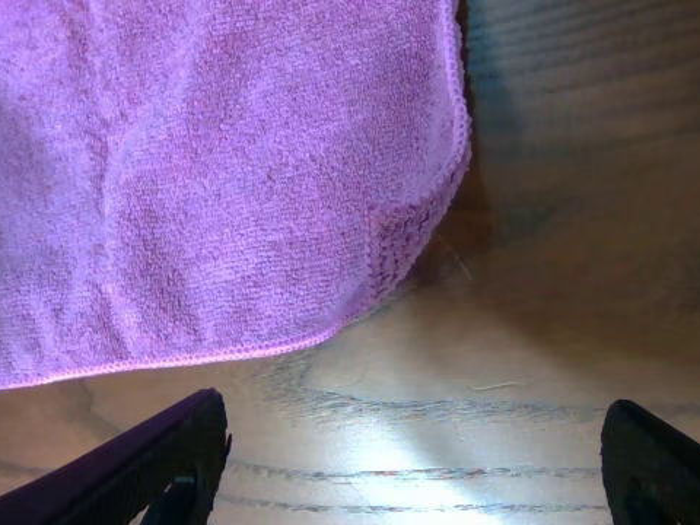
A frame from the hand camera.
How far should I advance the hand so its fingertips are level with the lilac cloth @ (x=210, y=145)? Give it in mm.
100 mm

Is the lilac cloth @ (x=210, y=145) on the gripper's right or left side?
Left

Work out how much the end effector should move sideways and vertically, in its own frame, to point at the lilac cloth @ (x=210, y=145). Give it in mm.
Left by 73 mm and up by 38 mm

